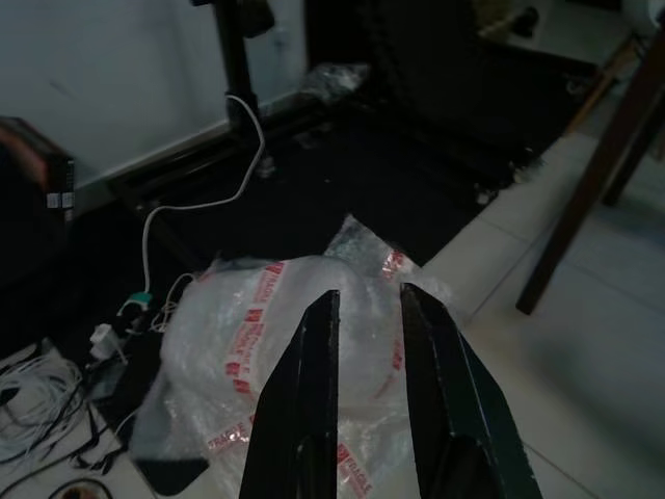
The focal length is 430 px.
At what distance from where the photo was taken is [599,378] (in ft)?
3.006

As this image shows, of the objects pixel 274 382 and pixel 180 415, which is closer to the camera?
pixel 274 382

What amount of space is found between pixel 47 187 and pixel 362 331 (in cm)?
68.7

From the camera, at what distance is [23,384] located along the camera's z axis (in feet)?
2.862

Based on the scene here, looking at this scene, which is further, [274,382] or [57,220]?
[57,220]

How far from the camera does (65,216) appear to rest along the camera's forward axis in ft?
2.851

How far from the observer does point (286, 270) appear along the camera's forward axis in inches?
31.56

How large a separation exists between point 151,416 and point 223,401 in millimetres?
168

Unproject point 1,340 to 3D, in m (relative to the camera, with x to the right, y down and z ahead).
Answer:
(-0.699, 0.192, 0.881)

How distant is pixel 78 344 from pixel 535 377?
3.298 feet

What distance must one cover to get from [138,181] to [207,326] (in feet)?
2.032

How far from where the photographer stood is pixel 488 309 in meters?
1.043

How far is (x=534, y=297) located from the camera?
38.93 inches

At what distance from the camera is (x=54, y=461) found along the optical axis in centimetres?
78.2

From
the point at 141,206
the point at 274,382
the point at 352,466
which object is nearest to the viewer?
the point at 274,382

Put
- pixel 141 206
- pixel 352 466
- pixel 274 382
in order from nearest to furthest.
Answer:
pixel 274 382 → pixel 352 466 → pixel 141 206

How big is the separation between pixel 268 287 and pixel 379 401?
29.1cm

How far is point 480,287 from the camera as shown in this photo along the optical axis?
1.092m

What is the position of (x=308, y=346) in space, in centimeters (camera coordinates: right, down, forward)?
(-0.6, 2.0, 8.5)

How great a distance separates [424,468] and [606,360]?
3.519ft

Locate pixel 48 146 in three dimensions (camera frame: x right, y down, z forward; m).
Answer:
(-0.583, -0.208, 0.852)

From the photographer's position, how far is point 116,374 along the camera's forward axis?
855 millimetres
